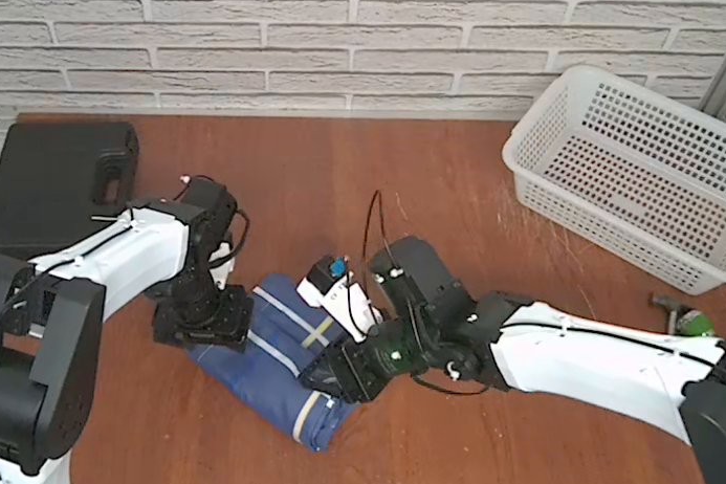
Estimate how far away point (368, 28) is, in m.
1.148
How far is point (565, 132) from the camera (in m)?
1.192
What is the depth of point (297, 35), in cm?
115.2
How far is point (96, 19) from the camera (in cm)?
113.1
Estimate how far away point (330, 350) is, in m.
0.782
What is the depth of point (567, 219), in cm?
105.3
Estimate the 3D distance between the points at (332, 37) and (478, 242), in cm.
37.6
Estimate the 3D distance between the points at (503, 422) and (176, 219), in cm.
48.4
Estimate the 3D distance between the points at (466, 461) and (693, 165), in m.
0.575
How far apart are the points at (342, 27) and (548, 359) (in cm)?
68.0
